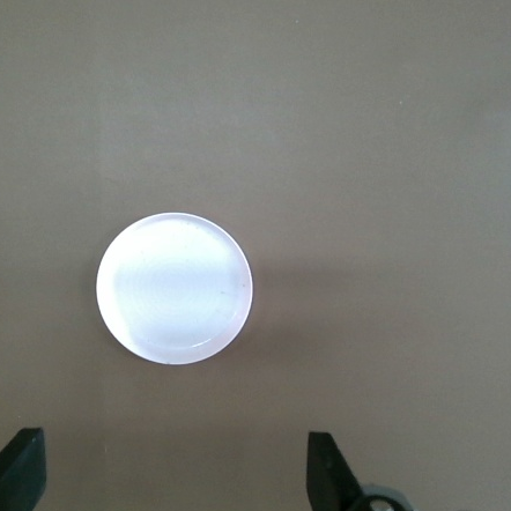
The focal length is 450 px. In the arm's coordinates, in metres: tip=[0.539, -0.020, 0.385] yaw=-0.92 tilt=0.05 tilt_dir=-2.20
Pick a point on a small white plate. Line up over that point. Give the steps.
Small white plate: pixel (175, 283)
Spot straight below the gripper: (192, 276)
Gap right in the image ≈ -0.022 m
Gap up in the image ≈ -0.009 m
Image right, in the arm's axes = (cos(yaw), sin(yaw)) = (cos(-0.92), sin(-0.92)) = (0.606, -0.796)
Image up, in the arm's axes = (-sin(yaw), cos(yaw)) = (0.796, 0.606)
Move = gap right * image right + gap up * image up = -0.022 * (0.606, -0.796) + (-0.009) * (0.796, 0.606) = (-0.020, 0.012) m
Goal = tip + move = (0.539, -0.020) + (-0.020, 0.012) = (0.519, -0.008) m
Distance to move = sqrt((-0.020)^2 + 0.012^2) = 0.023 m
Lined up already (within 0.02 m)? 0.023 >= 0.02, so no
